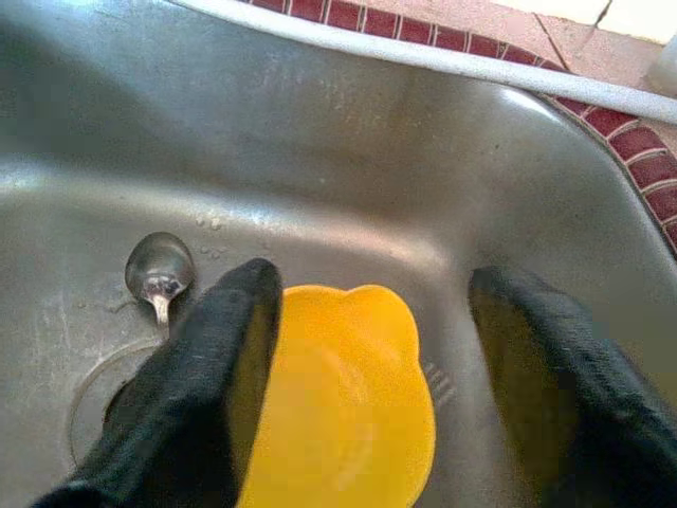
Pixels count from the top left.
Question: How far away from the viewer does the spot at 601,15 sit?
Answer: 27.9 centimetres

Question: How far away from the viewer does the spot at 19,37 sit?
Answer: 21.2 centimetres

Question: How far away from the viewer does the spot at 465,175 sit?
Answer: 24.8 centimetres

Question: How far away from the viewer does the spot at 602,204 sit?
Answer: 19.5 centimetres

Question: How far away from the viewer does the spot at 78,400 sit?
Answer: 21.7 centimetres

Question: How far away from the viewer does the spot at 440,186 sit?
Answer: 25.9 centimetres

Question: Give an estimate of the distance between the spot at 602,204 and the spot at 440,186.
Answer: 9.0 centimetres

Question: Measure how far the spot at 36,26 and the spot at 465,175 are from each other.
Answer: 23.6 centimetres

